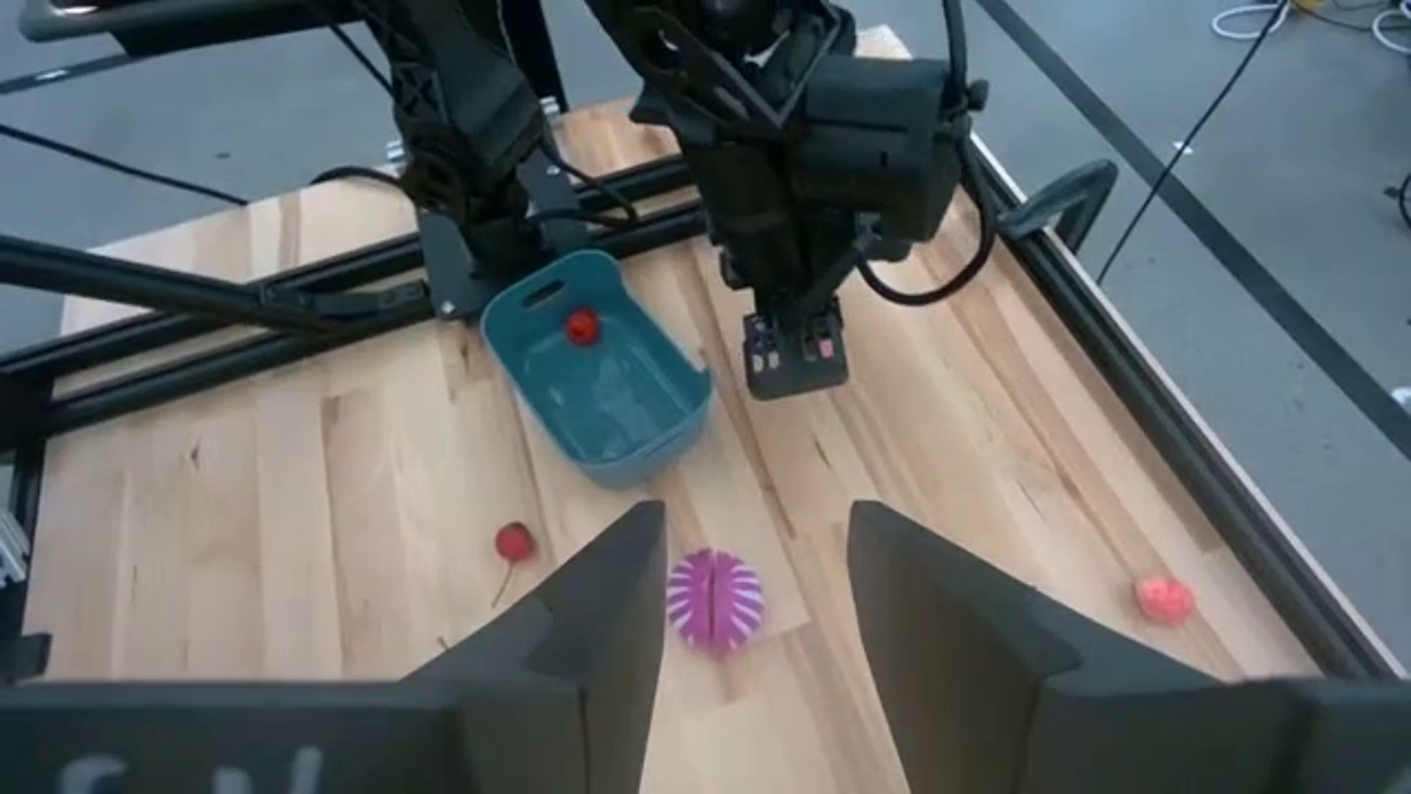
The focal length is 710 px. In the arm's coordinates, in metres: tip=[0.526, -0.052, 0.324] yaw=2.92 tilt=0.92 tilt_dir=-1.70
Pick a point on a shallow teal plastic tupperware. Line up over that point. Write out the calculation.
Shallow teal plastic tupperware: at (614, 393)
Spot straight below the gripper: (787, 750)
Error right in the picture ≈ -0.108 m
Error up in the picture ≈ 0.227 m
Picture right, in the arm's axes = (cos(yaw), sin(yaw)) = (cos(2.92), sin(2.92)) = (-0.976, 0.220)
Picture up, in the arm's axes = (-sin(yaw), cos(yaw)) = (-0.220, -0.976)
Move = error right · picture right + error up · picture up = -0.108 · (-0.976, 0.220) + 0.227 · (-0.220, -0.976) = (0.055, -0.245) m
Target = tip + move = (0.526, -0.052) + (0.055, -0.245) = (0.581, -0.297) m
Length of the move = √(0.055² + (-0.245)²) = 0.251 m
Lined up already (within 0.02 m)? 0.251 ≥ 0.02, so no
